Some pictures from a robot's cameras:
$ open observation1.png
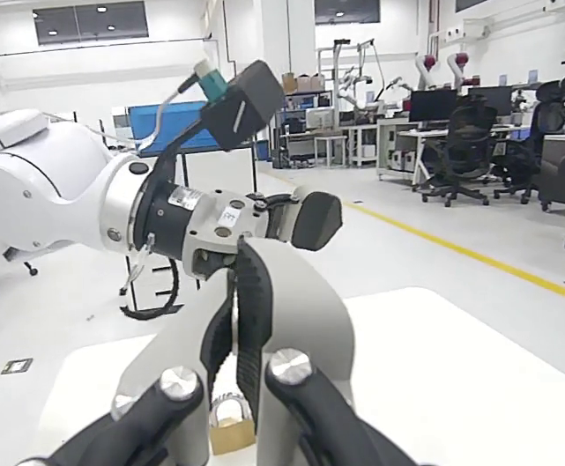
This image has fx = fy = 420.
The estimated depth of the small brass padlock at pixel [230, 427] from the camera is 0.39 m.
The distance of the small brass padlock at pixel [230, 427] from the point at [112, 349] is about 0.31 m.
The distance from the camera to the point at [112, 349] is 0.62 m.
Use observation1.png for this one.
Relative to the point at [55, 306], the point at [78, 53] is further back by 3.61 m.
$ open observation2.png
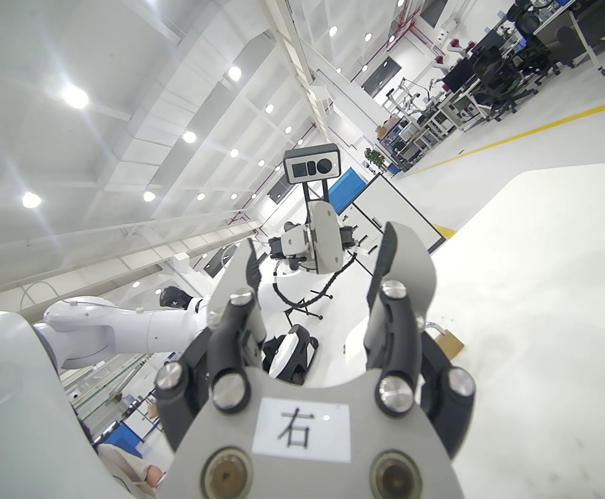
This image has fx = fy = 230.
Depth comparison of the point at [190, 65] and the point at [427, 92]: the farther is the point at [427, 92].
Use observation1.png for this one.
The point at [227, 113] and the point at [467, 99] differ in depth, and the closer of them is the point at [227, 113].
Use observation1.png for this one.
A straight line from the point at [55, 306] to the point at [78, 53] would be 5.16 m long.
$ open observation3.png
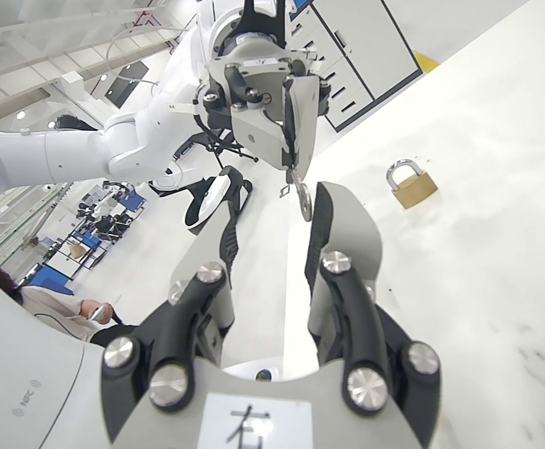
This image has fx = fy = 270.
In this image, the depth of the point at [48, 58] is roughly 4.47 m.
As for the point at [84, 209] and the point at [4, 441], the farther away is the point at [84, 209].
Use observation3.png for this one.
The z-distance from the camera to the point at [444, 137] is 0.36 m.
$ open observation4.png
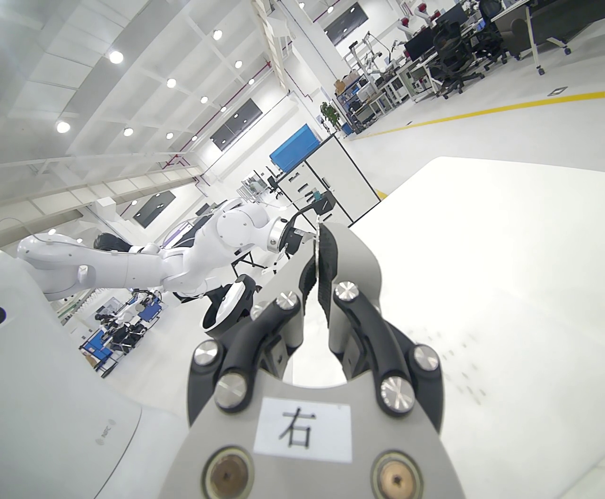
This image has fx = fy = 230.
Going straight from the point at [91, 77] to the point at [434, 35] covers 5.62 m.
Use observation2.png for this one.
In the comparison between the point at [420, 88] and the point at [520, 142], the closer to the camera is the point at [520, 142].
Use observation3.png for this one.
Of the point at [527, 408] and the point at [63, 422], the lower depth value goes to the point at [527, 408].
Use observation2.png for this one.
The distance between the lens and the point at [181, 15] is 2.74 m.
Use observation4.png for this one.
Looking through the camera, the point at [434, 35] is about 3.63 m away.
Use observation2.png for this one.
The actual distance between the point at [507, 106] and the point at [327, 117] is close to 4.27 m.
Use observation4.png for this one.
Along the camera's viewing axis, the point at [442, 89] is 3.90 m out.
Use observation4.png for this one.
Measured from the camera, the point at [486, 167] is 0.48 m away.
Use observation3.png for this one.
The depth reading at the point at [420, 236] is 0.30 m.
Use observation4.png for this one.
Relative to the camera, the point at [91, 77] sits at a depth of 3.12 m.
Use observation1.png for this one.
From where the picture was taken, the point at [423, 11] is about 7.26 m away.
